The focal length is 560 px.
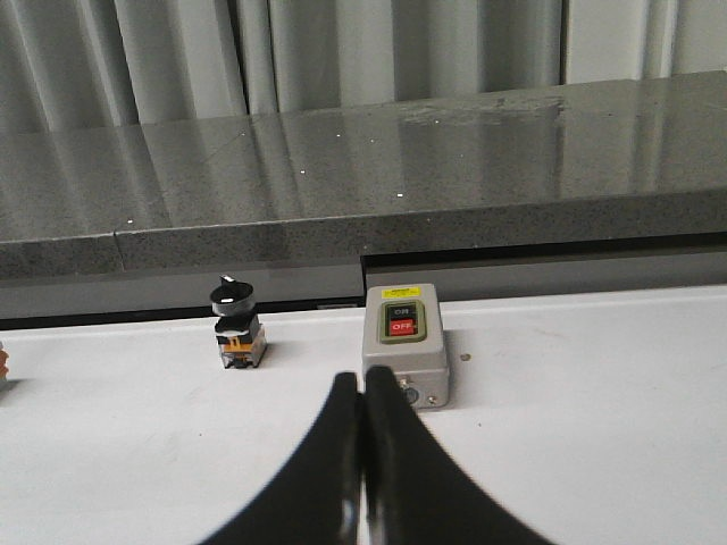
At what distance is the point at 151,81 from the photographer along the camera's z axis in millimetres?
1064

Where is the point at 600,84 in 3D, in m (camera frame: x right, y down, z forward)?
(0.421, -0.306, 0.987)

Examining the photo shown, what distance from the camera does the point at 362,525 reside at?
9.0cm

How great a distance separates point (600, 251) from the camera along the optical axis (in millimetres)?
503

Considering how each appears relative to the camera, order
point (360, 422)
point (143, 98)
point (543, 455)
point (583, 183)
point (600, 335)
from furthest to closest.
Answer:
point (143, 98), point (583, 183), point (600, 335), point (543, 455), point (360, 422)

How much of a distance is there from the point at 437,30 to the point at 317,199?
0.649 m

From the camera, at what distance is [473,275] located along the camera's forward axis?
52.1 cm

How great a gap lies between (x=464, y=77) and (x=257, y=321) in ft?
2.478

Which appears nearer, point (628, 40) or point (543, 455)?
point (543, 455)

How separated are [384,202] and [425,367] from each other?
0.189 meters

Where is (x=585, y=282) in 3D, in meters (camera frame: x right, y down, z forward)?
(0.207, 0.021, 0.516)

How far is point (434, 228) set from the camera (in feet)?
1.604

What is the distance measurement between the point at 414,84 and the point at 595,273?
0.668 meters

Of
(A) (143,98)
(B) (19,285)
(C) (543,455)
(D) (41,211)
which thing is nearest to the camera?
(C) (543,455)

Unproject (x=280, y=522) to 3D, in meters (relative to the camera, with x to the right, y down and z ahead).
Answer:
(-0.009, 0.030, 0.064)

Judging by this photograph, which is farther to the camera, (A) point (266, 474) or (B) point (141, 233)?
(B) point (141, 233)

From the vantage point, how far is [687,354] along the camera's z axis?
1.379 feet

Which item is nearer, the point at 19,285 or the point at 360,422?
the point at 360,422

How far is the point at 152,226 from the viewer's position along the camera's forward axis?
520 millimetres

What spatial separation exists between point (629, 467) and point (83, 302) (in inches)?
19.50

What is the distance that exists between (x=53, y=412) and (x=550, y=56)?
0.950 metres

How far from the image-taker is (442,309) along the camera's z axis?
0.517 m

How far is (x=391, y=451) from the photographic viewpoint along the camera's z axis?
0.266ft
